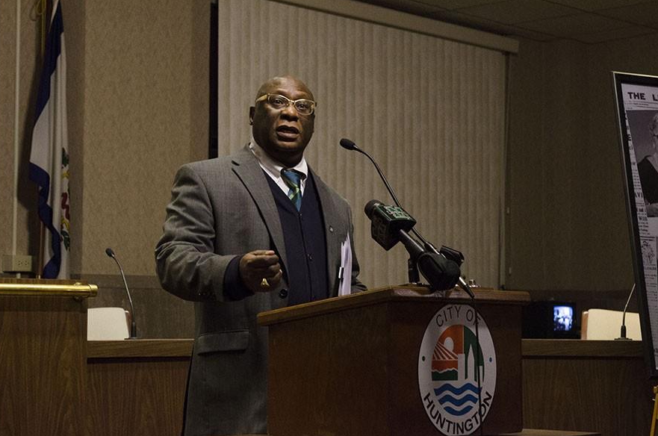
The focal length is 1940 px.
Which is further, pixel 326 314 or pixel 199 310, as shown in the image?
pixel 199 310

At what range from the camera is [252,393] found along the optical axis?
437cm

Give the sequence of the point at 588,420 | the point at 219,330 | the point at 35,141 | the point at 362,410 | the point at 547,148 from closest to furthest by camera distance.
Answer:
the point at 362,410, the point at 219,330, the point at 588,420, the point at 35,141, the point at 547,148

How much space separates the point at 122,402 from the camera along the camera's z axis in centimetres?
592

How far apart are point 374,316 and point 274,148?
5.52 ft

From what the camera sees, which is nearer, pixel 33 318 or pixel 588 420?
pixel 33 318

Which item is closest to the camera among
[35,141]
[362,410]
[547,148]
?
[362,410]

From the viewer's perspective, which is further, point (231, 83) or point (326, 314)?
point (231, 83)

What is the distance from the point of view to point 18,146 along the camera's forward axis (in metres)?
10.8

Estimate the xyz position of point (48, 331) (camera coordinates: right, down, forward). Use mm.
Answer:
(-695, 280, 4803)

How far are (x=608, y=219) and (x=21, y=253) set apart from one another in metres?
6.23

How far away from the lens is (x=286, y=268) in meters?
4.54

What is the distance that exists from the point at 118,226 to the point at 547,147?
17.2ft

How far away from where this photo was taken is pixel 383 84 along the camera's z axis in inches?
546

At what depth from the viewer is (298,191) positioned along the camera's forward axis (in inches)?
191

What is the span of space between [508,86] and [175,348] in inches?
366

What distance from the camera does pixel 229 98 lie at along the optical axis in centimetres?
1229

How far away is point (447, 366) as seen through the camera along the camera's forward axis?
3.24 meters

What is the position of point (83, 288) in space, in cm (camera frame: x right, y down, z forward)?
(-61, 18, 484)

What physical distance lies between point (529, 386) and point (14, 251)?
5.14m

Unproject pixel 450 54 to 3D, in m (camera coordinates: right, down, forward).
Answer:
(0.91, -1.23, 14.58)

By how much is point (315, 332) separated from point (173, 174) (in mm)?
8575

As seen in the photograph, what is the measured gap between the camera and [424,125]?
14.3 m
